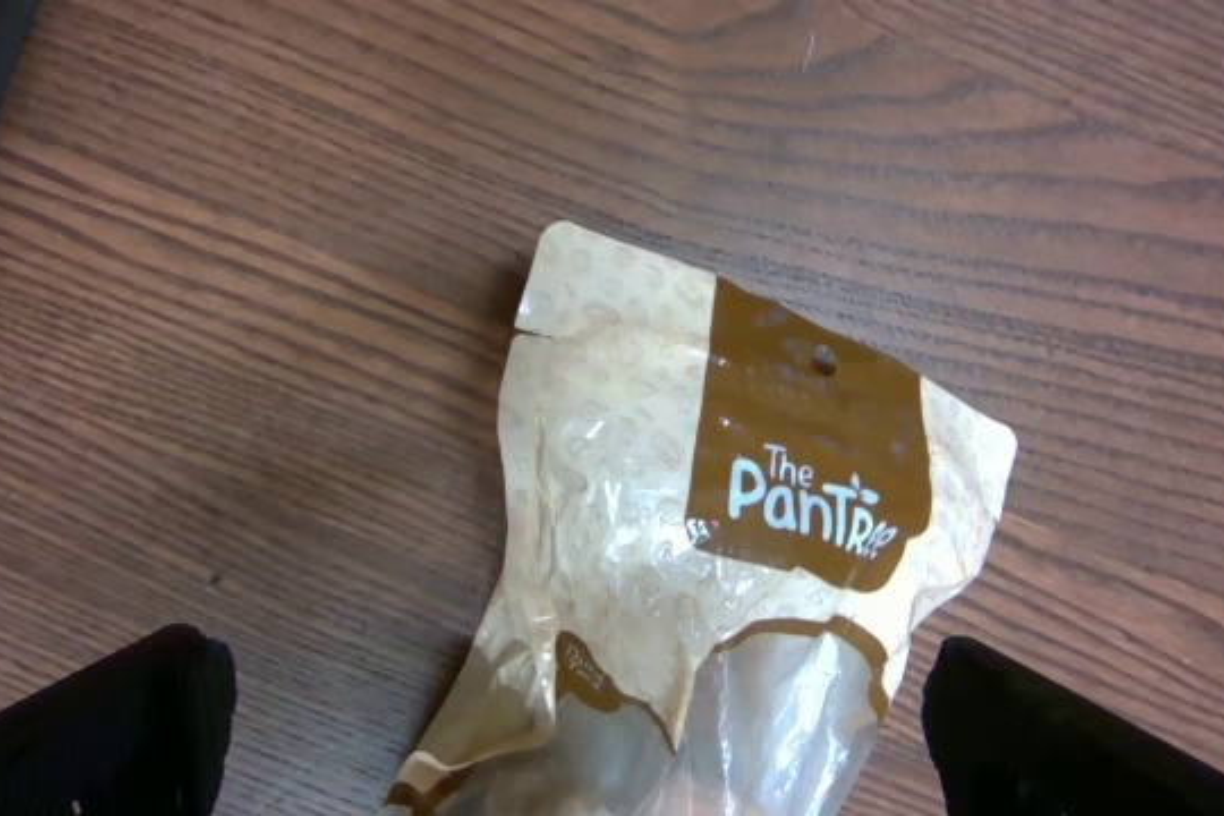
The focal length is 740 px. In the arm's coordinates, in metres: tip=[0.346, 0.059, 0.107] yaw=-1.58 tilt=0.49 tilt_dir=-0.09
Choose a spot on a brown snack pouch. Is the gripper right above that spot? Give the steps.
Brown snack pouch: pixel (758, 479)
Spot straight below the gripper: (553, 574)
Error right in the picture ≈ 0.044 m
Error up in the picture ≈ 0.021 m
Picture right, in the arm's axes = (cos(yaw), sin(yaw)) = (cos(-1.58), sin(-1.58)) = (-0.009, -1.000)
Picture up, in the arm's axes = (-sin(yaw), cos(yaw)) = (1.000, -0.009)
Move = error right × picture right + error up × picture up = 0.044 × (-0.009, -1.000) + 0.021 × (1.000, -0.009) = (0.021, -0.044) m
New position = tip + move = (0.346, 0.059) + (0.021, -0.044) = (0.367, 0.015) m
Length of the move = √(0.021² + (-0.044)²) = 0.049 m
Lined up (within 0.02 m)? 0.049 ≥ 0.02, so no
